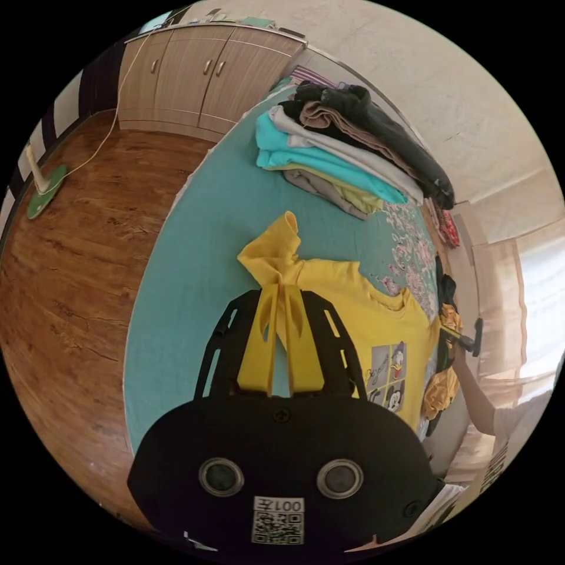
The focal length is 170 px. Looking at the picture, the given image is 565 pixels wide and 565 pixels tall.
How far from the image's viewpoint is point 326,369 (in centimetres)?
6.7

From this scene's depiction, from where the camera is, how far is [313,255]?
0.298 meters

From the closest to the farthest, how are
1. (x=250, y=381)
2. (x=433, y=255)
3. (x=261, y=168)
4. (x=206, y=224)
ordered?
(x=250, y=381) < (x=206, y=224) < (x=261, y=168) < (x=433, y=255)

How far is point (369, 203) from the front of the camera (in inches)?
14.24

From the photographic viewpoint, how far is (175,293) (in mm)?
175

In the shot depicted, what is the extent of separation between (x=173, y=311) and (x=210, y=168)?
255 millimetres

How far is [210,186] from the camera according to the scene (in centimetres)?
22.9

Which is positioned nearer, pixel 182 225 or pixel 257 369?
pixel 257 369

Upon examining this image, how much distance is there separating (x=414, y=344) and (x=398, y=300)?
170mm

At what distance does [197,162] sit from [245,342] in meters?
1.340

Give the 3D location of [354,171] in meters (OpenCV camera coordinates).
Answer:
(0.133, -0.228, 0.261)

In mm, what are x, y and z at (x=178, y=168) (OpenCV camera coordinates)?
(-721, -803, 794)

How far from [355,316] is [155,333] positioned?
324 mm

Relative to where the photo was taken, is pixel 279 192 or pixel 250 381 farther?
pixel 279 192

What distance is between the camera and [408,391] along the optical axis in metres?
0.370

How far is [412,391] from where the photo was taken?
38.0 cm

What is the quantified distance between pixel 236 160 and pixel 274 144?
8.7cm

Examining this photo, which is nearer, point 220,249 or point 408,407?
point 220,249

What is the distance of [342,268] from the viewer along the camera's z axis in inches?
12.31

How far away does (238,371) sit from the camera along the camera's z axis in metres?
0.065

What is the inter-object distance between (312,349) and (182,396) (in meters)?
0.181

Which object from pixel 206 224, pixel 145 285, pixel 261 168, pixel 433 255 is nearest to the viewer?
pixel 145 285

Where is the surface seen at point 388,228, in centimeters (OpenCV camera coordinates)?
(36.5, -21.5, 50.5)
